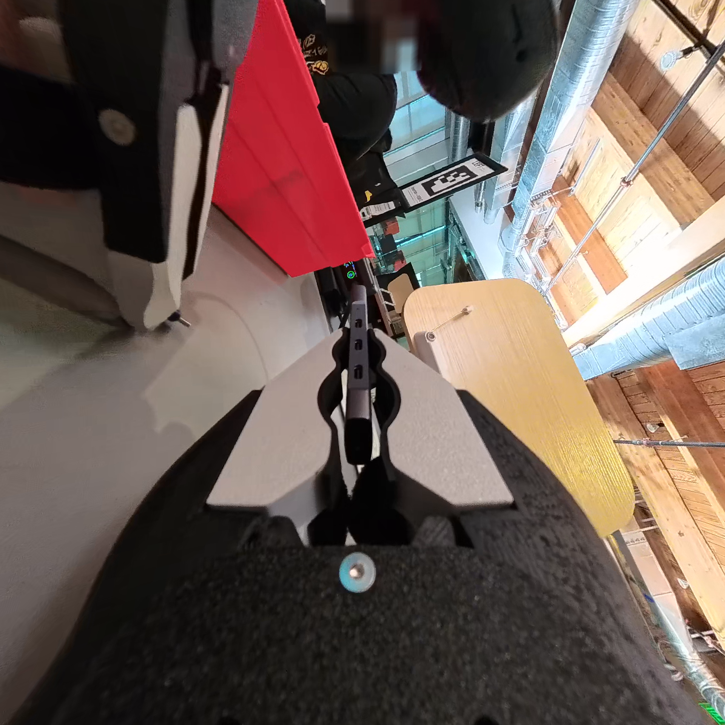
(1) If I'm looking through this camera, how far away is the surface at (449, 390)? No need to be exact.
Solution: 0.1 m
(2) Estimate how far the surface at (413, 440) lies from the surface at (605, 96) in the physical scene.
A: 9.9 m B: 4.5 m C: 48.1 m D: 21.8 m
Solution: B
(3) Is the surface at (171, 291) or is the surface at (605, 96) the farther one from the camera?
A: the surface at (605, 96) B: the surface at (171, 291)
Solution: A
(4) Is the distance from the camera to the surface at (622, 354) greater than the distance to the surface at (413, 440)?
A: No B: Yes
Solution: B
(5) Is the surface at (602, 400) less than 2.1 m from the camera?
A: No B: Yes
Solution: A
(6) I'd like the distance from the camera to the surface at (667, 423).
A: 0.4 m B: 1.6 m C: 0.8 m D: 3.3 m
Solution: D
